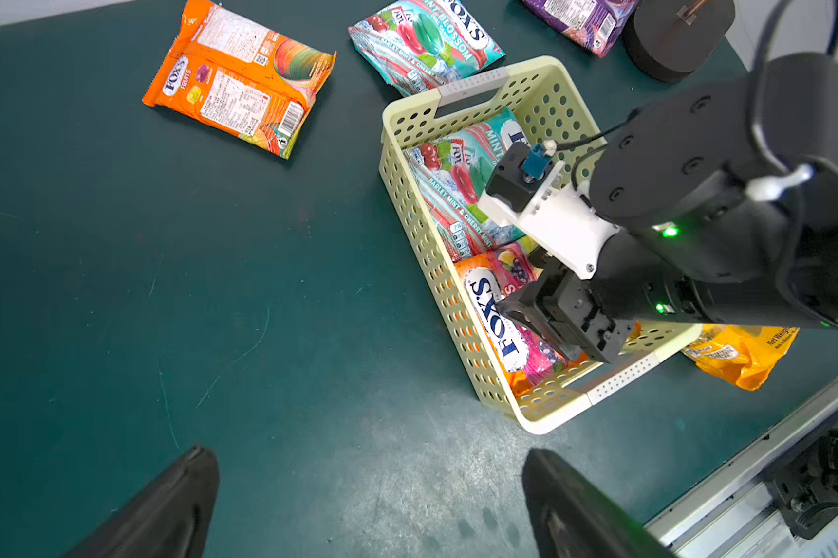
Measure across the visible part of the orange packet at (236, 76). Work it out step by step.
True size ~ 16.3 cm
Opposite edges: (170, 49), (310, 107)
Apparent size = sqrt((310 - 170)**2 + (107 - 49)**2) = 152 px
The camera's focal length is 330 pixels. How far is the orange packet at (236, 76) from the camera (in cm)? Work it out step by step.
Distance from the camera = focal length * true size / apparent size = 330 * 16.3 / 152 = 35.4 cm
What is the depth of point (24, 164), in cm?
31.4
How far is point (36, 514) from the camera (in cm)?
26.4
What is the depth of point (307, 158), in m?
0.359
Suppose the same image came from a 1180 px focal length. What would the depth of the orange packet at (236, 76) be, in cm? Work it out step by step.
Distance from the camera = focal length * true size / apparent size = 1180 * 16.3 / 152 = 126.5 cm
